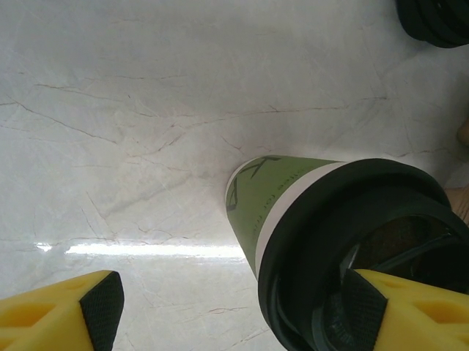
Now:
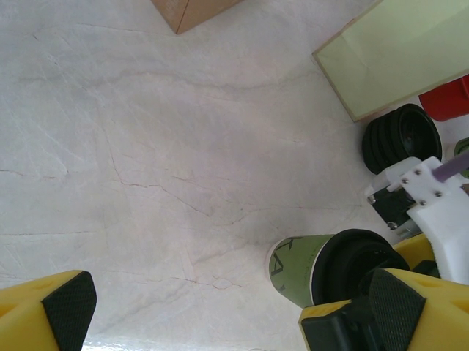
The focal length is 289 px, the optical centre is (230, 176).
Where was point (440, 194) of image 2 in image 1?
moved
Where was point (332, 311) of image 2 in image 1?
moved
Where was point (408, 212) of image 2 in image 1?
moved
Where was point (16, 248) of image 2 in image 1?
out of view
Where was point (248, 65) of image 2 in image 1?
out of view
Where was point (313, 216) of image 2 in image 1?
[300, 124]
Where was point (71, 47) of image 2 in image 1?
out of view
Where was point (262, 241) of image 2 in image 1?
[215, 171]
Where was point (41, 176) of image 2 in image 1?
out of view
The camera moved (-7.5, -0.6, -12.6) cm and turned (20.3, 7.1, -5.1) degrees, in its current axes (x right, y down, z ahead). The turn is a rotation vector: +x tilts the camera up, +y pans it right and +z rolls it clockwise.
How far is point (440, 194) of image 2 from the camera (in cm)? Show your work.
Match in image 1: it moved, so can't triangulate
Depth by eye ≈ 16.4 cm
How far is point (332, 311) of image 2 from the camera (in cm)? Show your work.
Match in image 1: it moved, so can't triangulate
Depth by eye ≈ 17.3 cm
